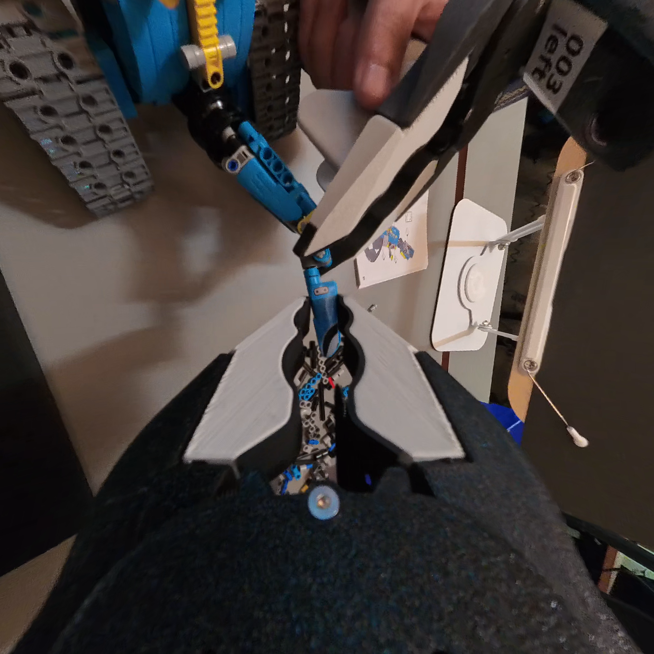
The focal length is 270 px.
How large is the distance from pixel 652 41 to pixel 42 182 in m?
0.303

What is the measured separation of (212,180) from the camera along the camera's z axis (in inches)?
8.44

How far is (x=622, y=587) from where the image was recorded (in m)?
1.091

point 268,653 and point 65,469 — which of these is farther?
point 65,469

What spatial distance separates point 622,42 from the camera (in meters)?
0.113

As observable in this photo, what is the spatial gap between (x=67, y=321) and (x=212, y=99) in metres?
0.164

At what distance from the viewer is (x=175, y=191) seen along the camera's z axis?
0.662 ft

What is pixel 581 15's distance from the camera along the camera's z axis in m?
0.120

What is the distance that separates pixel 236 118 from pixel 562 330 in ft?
1.130

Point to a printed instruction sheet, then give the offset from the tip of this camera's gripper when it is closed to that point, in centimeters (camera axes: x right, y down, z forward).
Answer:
(392, 247), offset (8.1, -8.1, 18.2)

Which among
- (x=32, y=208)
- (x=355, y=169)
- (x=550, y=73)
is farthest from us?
(x=32, y=208)

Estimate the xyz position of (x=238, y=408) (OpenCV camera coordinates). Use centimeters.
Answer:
(-2.4, 2.2, 7.5)

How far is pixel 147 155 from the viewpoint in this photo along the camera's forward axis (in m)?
0.189

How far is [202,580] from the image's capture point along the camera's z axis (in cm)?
4.2

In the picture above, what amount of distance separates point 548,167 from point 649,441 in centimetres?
243.9

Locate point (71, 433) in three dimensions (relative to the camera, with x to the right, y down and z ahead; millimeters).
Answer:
(-178, 74, 191)

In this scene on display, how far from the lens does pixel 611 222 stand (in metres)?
0.265

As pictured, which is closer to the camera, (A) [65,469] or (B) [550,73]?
(B) [550,73]
